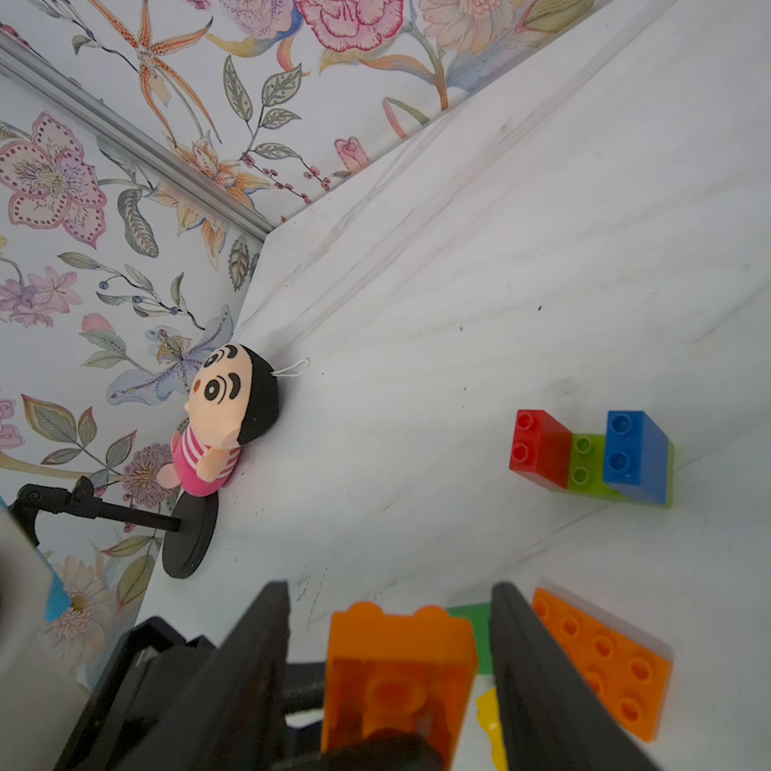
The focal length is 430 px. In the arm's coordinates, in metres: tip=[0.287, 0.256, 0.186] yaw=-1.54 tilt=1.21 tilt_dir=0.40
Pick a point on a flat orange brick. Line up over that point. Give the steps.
Flat orange brick: at (604, 657)
Where the gripper would land: (636, 652)
Offset right in the image: about -0.014 m
Offset up in the image: about -0.002 m
Image right, in the arm's axes = (cos(yaw), sin(yaw)) = (cos(-1.54), sin(-1.54)) = (0.031, -1.000)
Image up, in the arm's axes = (-sin(yaw), cos(yaw)) = (1.000, 0.031)
Move = offset right * image right + offset up * image up = -0.014 * (0.031, -1.000) + (-0.002) * (1.000, 0.031) = (-0.002, 0.014) m
Goal = tip + move = (0.287, 0.256) + (-0.002, 0.014) = (0.285, 0.270) m
Length of the move = sqrt((-0.002)^2 + 0.014^2) = 0.014 m
Already lined up (within 0.02 m)? 0.014 < 0.02, so yes
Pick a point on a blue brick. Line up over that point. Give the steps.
Blue brick: at (636, 459)
Where the gripper would land: (636, 652)
Offset right in the image: about 0.031 m
Offset up in the image: about 0.063 m
Image right, in the arm's axes = (cos(yaw), sin(yaw)) = (cos(-1.54), sin(-1.54)) = (0.031, -1.000)
Image up, in the arm's axes = (-sin(yaw), cos(yaw)) = (1.000, 0.031)
Move = offset right * image right + offset up * image up = 0.031 * (0.031, -1.000) + 0.063 * (1.000, 0.031) = (0.064, -0.029) m
Goal = tip + move = (0.287, 0.256) + (0.064, -0.029) = (0.351, 0.227) m
Length of the move = sqrt(0.064^2 + (-0.029)^2) = 0.070 m
Already lined up (within 0.02 m)? 0.070 >= 0.02, so no
